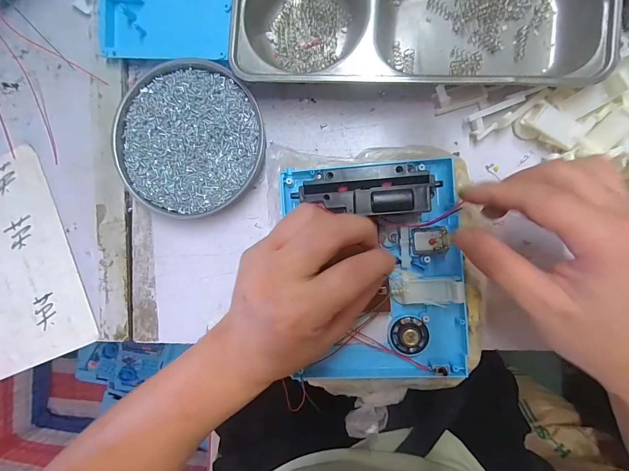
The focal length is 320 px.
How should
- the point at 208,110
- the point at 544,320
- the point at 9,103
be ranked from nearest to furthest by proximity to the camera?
the point at 544,320, the point at 208,110, the point at 9,103

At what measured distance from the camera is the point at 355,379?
250 millimetres

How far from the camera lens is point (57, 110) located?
0.32 metres

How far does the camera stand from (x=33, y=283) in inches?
12.68

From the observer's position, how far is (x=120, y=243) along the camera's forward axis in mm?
309

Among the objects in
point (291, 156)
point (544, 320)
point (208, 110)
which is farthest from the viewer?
point (208, 110)

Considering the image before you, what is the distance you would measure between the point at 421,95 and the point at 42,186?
37.3cm

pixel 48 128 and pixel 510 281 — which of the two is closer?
pixel 510 281

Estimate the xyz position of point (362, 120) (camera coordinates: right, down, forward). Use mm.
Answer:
(43, -102, 286)

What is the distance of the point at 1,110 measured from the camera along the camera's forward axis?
1.067 feet

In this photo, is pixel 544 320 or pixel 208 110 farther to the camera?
pixel 208 110

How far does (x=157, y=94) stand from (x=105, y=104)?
0.212 feet

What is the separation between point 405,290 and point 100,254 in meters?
0.29

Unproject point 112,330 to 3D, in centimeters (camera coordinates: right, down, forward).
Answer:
(-19.6, 9.2, 31.1)

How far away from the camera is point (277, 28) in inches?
11.30

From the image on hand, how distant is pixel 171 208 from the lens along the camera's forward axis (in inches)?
11.45

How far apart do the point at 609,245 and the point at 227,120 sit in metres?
0.28

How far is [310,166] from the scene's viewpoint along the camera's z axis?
26.0cm

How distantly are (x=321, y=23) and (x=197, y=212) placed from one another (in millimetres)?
202

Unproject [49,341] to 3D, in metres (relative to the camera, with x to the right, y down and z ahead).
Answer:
(-0.263, 0.105, 0.319)

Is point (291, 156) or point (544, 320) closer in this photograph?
point (544, 320)

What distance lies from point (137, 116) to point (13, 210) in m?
0.17

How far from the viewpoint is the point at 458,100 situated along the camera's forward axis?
27.3cm
